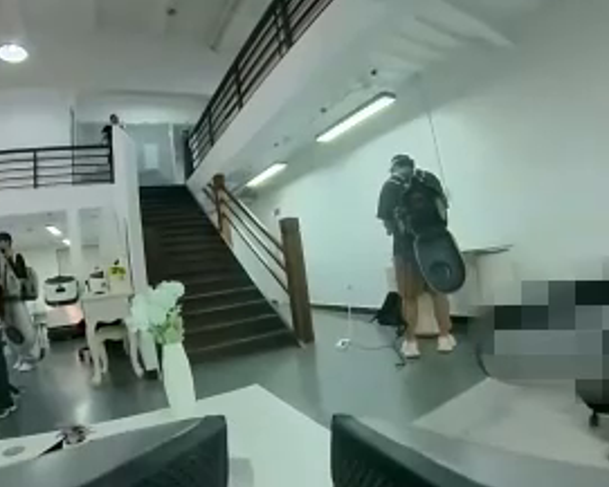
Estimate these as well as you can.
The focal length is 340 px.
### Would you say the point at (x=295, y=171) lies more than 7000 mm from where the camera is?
no

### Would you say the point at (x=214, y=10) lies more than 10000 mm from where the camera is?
no

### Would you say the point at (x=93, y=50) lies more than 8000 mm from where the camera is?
no

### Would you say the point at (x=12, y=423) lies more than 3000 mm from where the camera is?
no

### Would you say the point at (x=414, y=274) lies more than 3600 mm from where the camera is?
no

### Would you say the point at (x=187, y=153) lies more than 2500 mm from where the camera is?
yes

